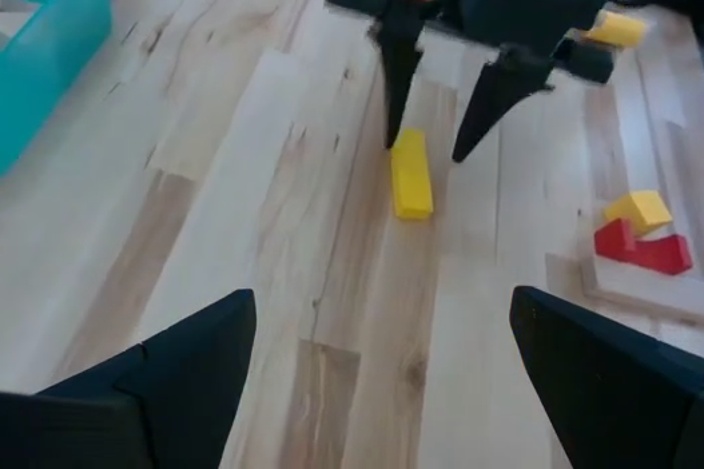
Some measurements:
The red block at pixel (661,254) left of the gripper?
no

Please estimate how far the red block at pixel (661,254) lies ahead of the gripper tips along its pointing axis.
221 millimeters

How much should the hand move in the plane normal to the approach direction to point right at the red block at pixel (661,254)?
right 244 millimeters / down 78 millimeters

